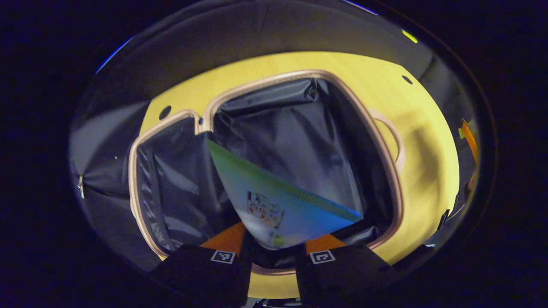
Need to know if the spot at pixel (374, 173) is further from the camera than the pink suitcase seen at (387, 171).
Yes.

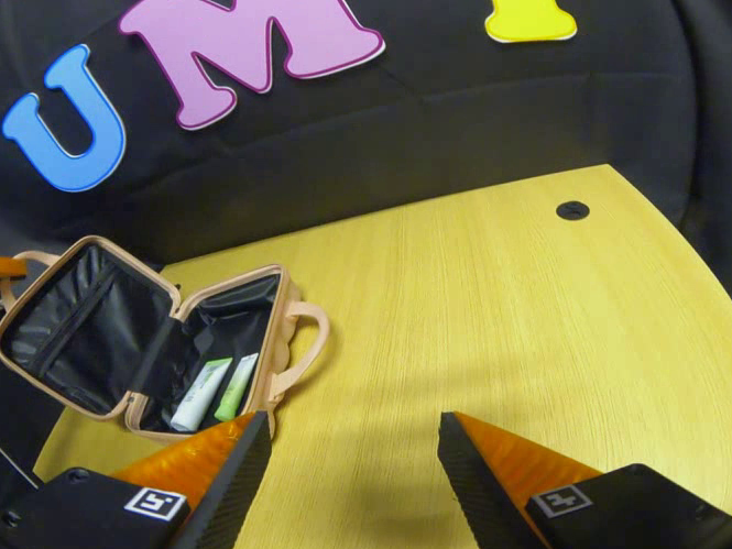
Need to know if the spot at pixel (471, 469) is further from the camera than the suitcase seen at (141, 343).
No.

